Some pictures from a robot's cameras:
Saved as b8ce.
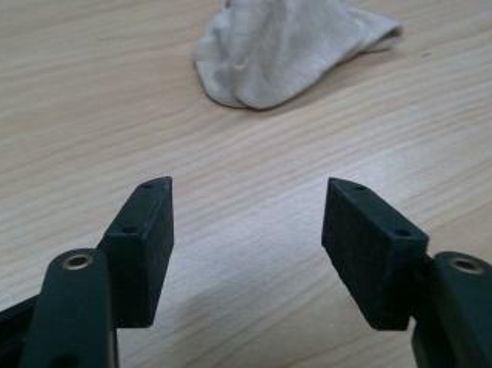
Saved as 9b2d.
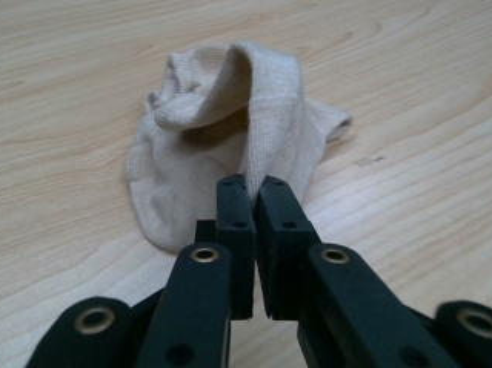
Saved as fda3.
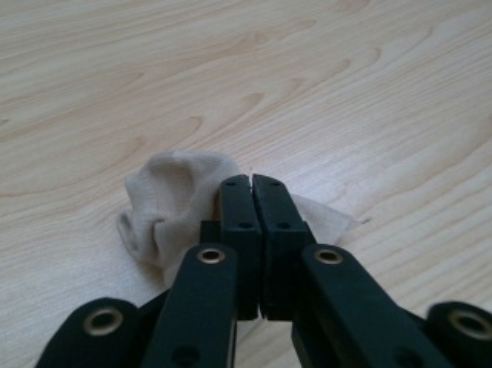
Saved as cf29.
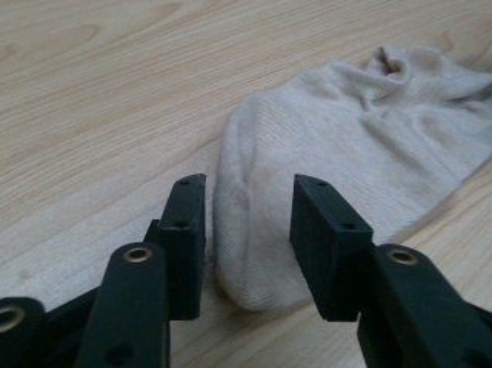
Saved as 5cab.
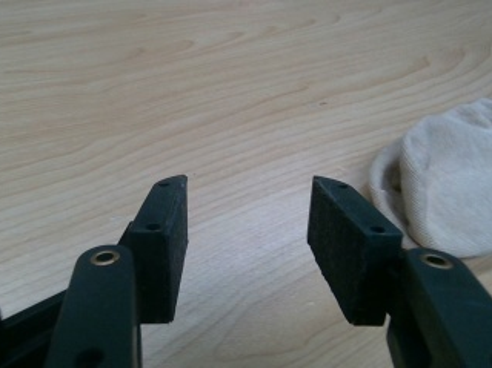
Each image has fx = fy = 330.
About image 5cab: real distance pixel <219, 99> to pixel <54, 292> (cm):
15.4
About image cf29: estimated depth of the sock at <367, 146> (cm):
14.2
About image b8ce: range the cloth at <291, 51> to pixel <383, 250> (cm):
13.3
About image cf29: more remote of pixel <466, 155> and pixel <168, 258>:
pixel <466, 155>
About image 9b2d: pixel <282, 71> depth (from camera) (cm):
12.5
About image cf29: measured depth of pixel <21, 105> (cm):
13.5
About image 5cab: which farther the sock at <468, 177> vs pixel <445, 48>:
pixel <445, 48>
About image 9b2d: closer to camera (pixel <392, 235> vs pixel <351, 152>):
pixel <392, 235>
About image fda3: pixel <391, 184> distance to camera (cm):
21.1
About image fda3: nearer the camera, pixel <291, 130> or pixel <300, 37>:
pixel <291, 130>
